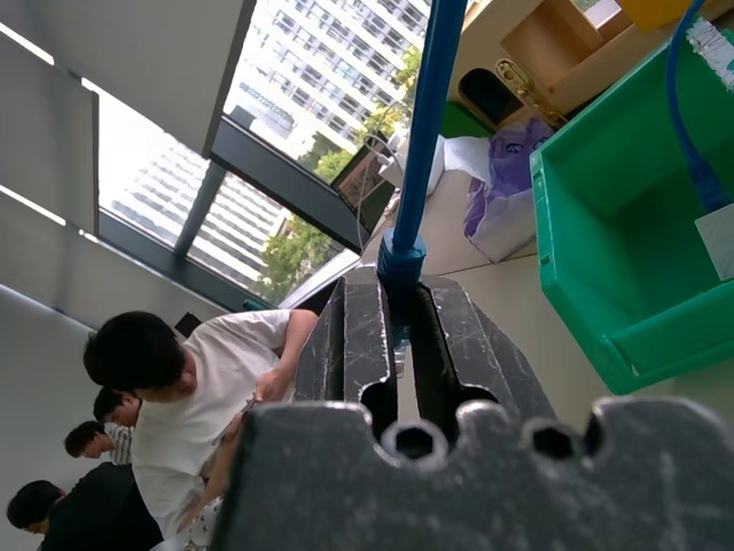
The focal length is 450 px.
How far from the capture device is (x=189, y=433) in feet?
3.325

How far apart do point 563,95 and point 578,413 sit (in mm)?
282

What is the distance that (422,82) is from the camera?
2.75 inches

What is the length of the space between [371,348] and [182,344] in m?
1.117

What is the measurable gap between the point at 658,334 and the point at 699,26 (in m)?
0.164

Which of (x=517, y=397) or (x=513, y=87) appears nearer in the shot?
(x=517, y=397)

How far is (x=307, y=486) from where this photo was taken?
0.049 m

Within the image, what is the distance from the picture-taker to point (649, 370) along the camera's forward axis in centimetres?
21.1

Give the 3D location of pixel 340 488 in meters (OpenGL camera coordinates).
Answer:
(-0.002, -0.023, -0.049)

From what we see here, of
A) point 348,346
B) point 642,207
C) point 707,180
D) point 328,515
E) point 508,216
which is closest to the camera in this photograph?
point 328,515

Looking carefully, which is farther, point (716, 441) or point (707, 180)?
point (707, 180)

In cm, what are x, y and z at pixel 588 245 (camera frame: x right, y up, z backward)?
(13.8, 1.9, -27.1)

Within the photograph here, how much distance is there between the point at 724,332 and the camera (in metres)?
0.186

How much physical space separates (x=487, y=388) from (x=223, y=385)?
1053mm

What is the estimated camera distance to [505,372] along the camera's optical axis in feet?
0.222

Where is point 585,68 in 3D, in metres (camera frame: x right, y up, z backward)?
(0.192, 0.176, -0.380)

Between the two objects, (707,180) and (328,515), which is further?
(707,180)

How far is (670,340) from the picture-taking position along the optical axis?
196mm

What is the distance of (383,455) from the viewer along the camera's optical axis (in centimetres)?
5.3

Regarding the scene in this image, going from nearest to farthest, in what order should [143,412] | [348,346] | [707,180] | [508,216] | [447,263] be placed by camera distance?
[348,346] < [707,180] < [508,216] < [447,263] < [143,412]

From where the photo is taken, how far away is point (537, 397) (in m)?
0.066

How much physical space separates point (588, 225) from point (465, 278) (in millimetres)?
187
